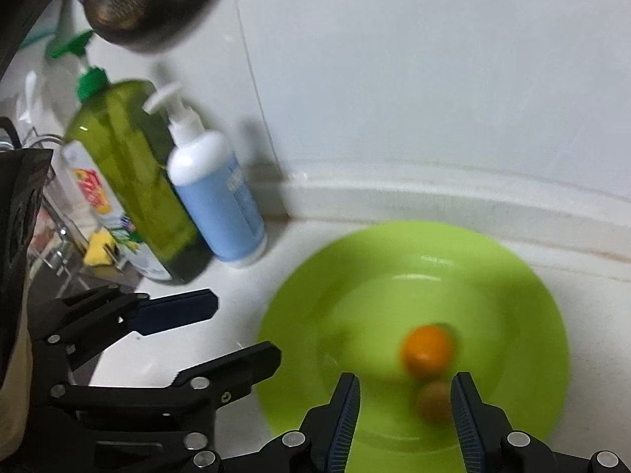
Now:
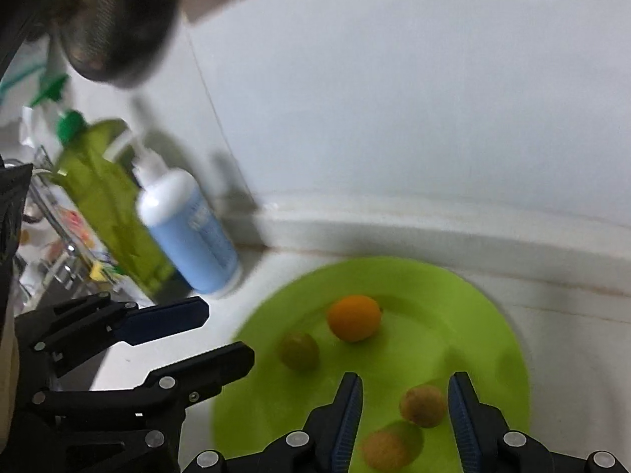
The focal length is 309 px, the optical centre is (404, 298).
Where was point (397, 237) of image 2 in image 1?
[430, 204]
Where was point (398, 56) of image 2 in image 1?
[450, 42]
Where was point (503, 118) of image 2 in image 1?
[533, 103]
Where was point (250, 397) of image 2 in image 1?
[297, 355]
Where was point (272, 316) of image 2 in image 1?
[313, 276]
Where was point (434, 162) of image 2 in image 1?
[470, 137]
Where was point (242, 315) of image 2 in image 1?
[273, 281]
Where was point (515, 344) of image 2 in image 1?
[546, 293]
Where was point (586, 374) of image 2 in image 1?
[602, 322]
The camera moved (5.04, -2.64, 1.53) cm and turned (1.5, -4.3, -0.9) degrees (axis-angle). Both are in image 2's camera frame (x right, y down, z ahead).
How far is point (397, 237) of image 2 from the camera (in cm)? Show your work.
Match in image 1: (430, 204)
Lens distortion: small
With the camera's turn undone = (430, 204) rotated by (-1.5, 4.3, 0.9) degrees = (455, 213)
Parallax in x = 455 - 397 = 58 px
Pixels from centre = 455 - 404 = 51 px
Depth = (focal length * move right - pixels from centre * move ahead) / parallax = (309 * 5.04 - 51 * 1.53) / 58 = (1557.36 - 78.03) / 58 = 1479.33 / 58 = 25.5 cm
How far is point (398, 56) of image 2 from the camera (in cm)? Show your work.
Match in image 1: (450, 42)
Lens distortion: too large to triangulate
Depth by eye ≈ 14.5 cm
